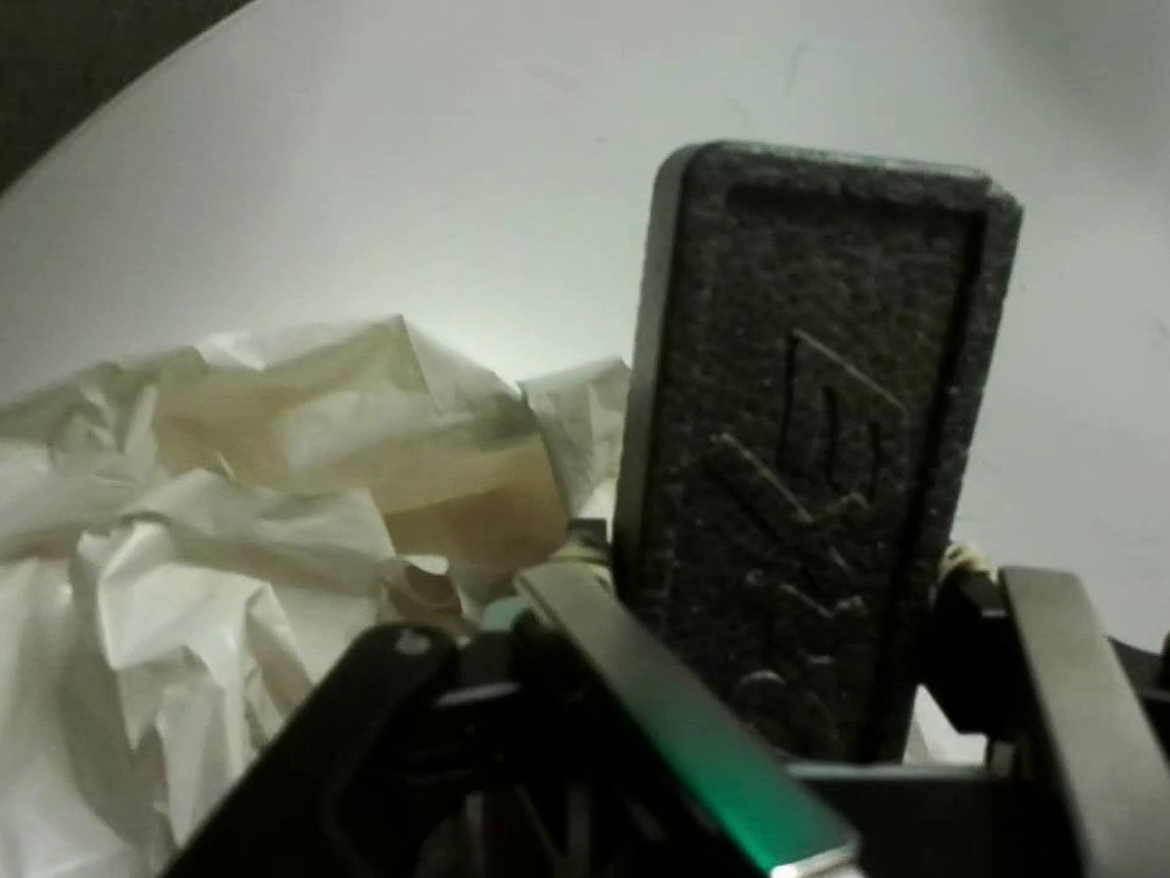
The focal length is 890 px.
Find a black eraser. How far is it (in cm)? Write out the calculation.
Position in the image: (814, 403)
Opposite edges: (628, 413), (961, 480)
Apparent size = √((961 − 628)² + (480 − 413)²) = 340 px
Physical size ≈ 4.9 cm
Distance = focal length × physical size / apparent size = 890 × 4.9 / 340 = 12.8 cm
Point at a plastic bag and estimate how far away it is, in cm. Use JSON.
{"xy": [193, 573], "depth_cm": 20.8}
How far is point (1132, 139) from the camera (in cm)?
24.3
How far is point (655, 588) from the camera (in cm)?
13.0
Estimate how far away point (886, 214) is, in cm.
12.1
